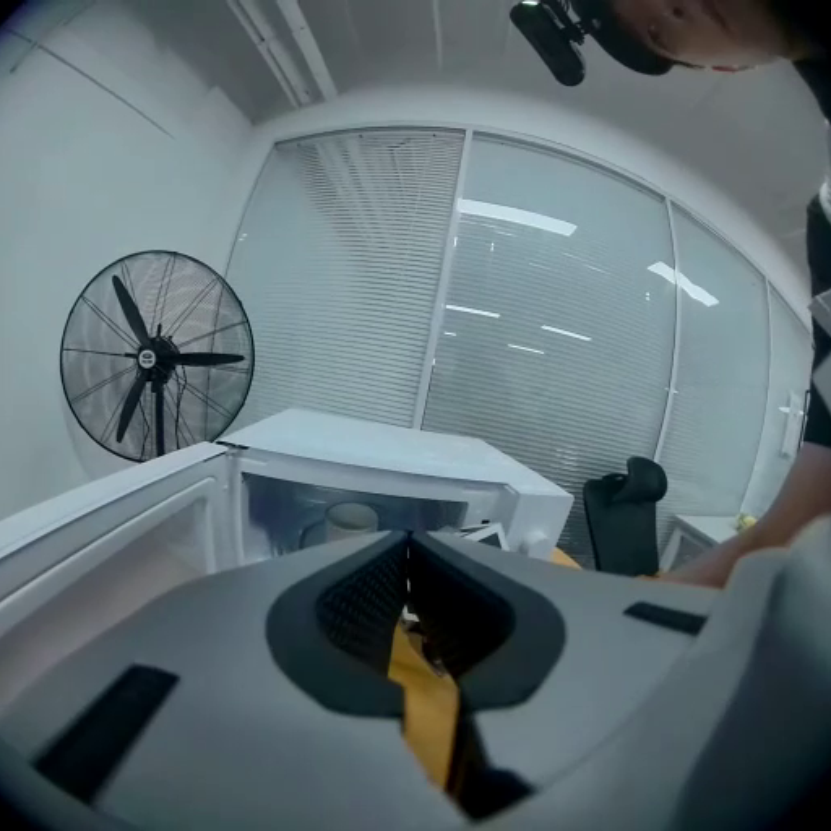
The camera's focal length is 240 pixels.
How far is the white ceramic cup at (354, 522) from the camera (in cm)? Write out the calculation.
True size ≈ 7.3 cm
Opposite edges: (325, 522), (377, 522)
Size in pixels = 377 - 325 = 52 px
Distance = focal length * true size / size in pixels = 240 * 7.3 / 52 = 33.7 cm
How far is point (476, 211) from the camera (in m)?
0.822
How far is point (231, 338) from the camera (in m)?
0.816
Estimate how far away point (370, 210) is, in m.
0.880
